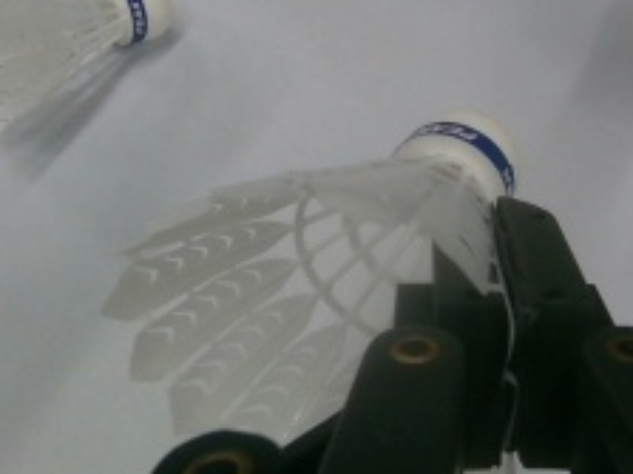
Tell me the distance from the viewpoint to the surface at (x=350, y=140). Measure in metres. Answer: It's about 0.268 meters away.
Tell me: the surface at (x=614, y=208) or the surface at (x=46, y=157), which is nearer the camera? Answer: The surface at (x=46, y=157) sits closer.
how far between the surface at (x=46, y=157) and the surface at (x=625, y=376)
Measure in metres. Answer: Estimated: 0.226 meters.
Distance from the surface at (x=46, y=97) to the surface at (x=523, y=137) (metres)? Answer: 0.203 meters
How far does the surface at (x=625, y=376) lie from the point of view of this shot (metres)? Answer: It's about 0.062 meters away.
Need depth of the surface at (x=46, y=97) from the camera. Measure in metres. Answer: Looks like 0.250 meters.
what depth is the surface at (x=41, y=384) at
Measure in metres. Answer: Estimated at 0.215 meters.
What's the depth to the surface at (x=523, y=137) (metres)? Answer: Close to 0.287 meters.
